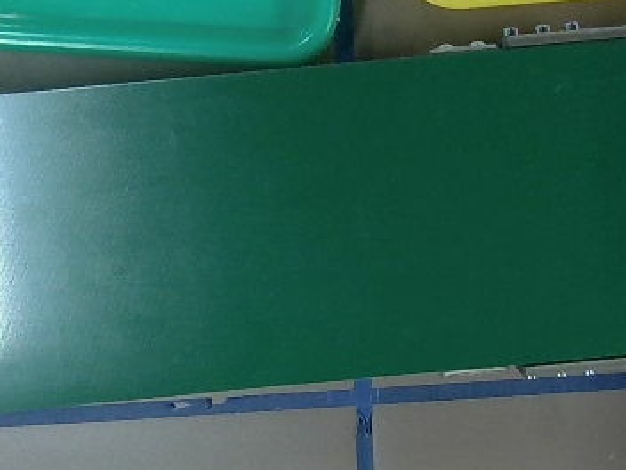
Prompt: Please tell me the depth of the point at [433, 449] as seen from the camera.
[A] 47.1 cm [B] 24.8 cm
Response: [A] 47.1 cm

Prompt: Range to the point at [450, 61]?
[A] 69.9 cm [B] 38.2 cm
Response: [B] 38.2 cm

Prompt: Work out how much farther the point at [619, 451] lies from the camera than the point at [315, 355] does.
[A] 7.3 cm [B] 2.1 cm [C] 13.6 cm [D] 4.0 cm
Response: [A] 7.3 cm

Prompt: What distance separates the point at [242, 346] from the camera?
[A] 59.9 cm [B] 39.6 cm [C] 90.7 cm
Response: [B] 39.6 cm

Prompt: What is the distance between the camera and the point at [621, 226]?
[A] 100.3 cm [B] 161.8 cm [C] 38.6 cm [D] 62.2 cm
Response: [C] 38.6 cm

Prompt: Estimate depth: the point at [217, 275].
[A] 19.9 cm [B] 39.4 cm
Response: [B] 39.4 cm

